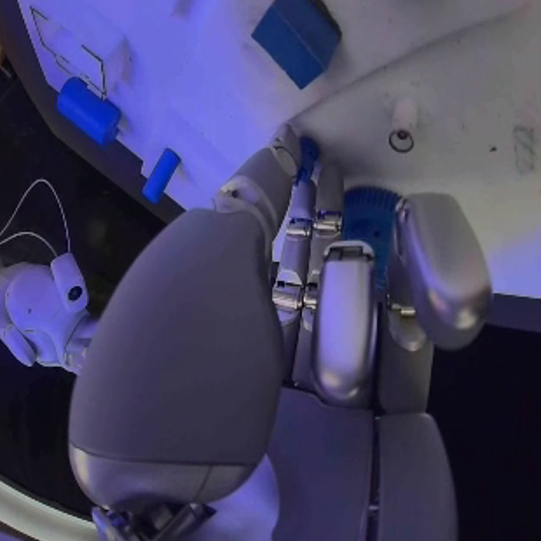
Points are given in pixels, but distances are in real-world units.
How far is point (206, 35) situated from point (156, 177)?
4.65 inches

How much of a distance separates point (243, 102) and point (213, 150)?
66mm

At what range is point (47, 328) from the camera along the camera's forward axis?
20.4cm

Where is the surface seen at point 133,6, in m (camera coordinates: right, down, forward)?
(-0.070, -0.111, 0.079)

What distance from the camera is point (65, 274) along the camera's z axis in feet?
0.715

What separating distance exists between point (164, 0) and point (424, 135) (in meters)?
0.128

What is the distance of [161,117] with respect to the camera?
0.169 meters

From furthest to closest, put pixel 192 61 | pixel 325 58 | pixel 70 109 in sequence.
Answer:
pixel 70 109 > pixel 192 61 > pixel 325 58

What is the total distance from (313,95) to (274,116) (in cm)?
3.0

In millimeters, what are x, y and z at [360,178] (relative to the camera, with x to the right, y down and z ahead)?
(56, -44, 137)

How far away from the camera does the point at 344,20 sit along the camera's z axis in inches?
2.39

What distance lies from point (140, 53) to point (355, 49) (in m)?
0.130

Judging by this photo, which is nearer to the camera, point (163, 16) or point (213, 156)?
point (163, 16)

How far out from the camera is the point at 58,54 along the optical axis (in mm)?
107

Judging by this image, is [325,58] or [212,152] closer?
[325,58]

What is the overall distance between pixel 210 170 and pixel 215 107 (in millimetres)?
66

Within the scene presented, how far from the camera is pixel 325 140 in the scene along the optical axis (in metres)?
0.124

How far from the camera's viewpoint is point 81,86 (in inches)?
5.81

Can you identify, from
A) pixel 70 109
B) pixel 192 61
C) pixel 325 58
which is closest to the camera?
pixel 325 58

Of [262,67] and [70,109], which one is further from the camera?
[70,109]

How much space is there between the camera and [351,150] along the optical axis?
0.121 m

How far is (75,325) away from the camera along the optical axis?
0.232 meters

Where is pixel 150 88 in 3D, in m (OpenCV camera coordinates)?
(-0.087, -0.108, 0.140)
